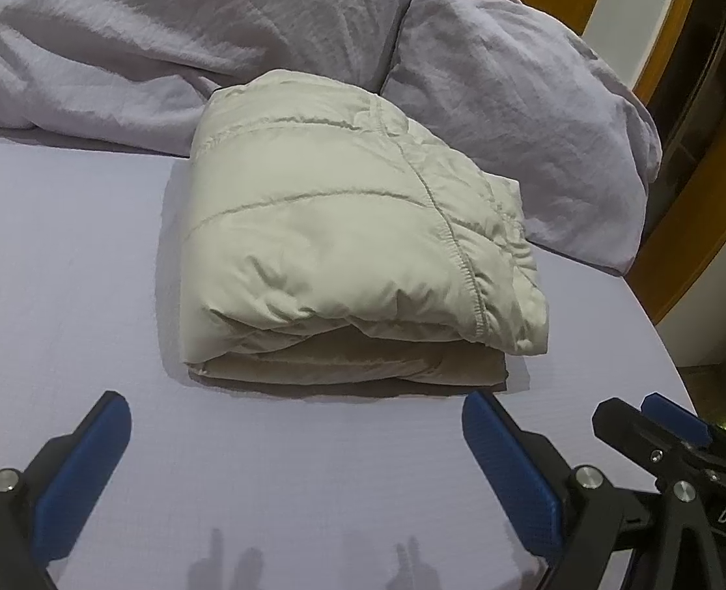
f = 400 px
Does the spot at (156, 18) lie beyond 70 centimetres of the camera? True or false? False.
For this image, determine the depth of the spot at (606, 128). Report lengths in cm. Estimated at 50.6 centimetres.
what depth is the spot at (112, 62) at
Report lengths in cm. I'd estimate 32.2 centimetres.
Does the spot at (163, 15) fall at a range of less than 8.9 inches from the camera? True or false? False.
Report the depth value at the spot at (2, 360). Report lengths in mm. 164 millimetres.
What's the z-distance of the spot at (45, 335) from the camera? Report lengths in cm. Roughly 19.0 centimetres from the viewpoint.
